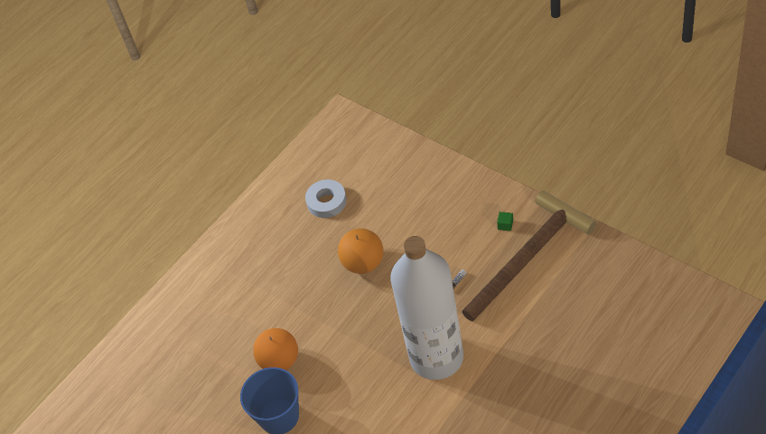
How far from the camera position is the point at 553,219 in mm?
2040

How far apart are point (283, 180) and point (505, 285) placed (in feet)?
1.56

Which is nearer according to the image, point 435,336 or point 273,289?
point 435,336

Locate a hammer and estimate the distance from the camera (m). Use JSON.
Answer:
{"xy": [530, 250], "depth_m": 2.011}

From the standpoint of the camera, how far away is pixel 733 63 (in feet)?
10.79

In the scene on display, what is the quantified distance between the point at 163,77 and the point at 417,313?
200.5 cm

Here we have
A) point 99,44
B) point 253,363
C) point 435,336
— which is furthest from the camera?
point 99,44

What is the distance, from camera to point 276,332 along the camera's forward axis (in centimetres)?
193.5

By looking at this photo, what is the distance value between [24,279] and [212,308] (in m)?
1.29

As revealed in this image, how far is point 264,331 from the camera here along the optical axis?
1.95 metres

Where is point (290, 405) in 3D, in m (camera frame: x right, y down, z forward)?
(-0.147, 0.300, 1.920)

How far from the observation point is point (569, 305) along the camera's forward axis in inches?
77.38

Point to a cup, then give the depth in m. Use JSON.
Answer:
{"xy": [272, 400], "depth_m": 1.928}

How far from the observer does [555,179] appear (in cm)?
313.6

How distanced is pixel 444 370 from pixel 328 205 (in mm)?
400

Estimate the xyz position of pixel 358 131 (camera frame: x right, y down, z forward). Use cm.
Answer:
(-4.6, -15.9, 225.1)

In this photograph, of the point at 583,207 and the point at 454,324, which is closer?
the point at 454,324

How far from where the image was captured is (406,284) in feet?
5.67

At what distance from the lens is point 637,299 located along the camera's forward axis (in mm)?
1954
